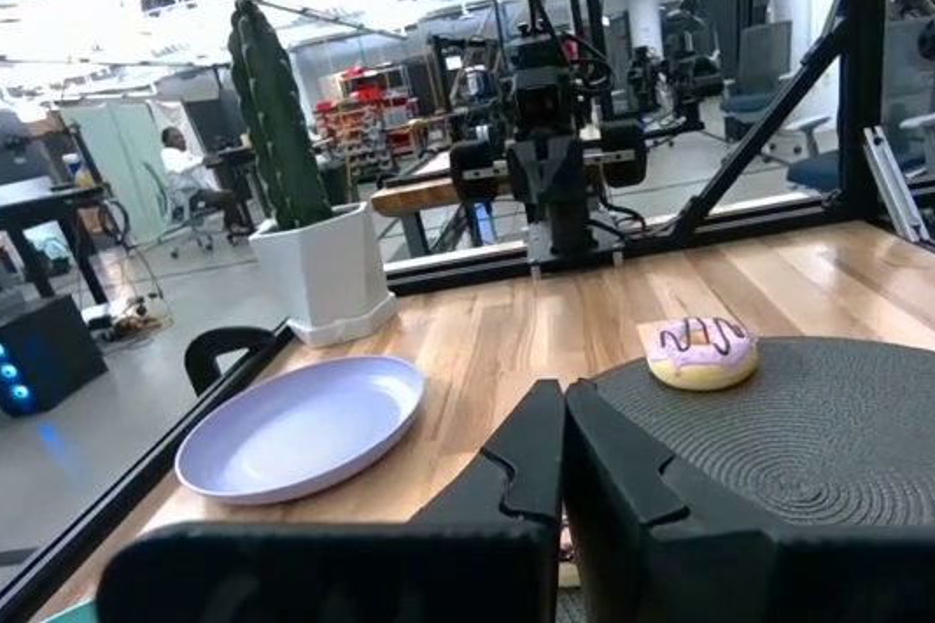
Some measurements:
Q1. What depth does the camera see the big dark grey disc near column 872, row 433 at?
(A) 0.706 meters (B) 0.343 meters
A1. (B) 0.343 meters

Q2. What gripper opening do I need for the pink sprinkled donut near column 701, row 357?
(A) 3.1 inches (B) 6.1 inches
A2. (A) 3.1 inches

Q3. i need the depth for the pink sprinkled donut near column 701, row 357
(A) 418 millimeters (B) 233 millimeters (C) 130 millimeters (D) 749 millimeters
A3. (A) 418 millimeters

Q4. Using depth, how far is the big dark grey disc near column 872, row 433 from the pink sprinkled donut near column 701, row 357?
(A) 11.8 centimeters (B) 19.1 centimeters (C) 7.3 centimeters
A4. (A) 11.8 centimeters

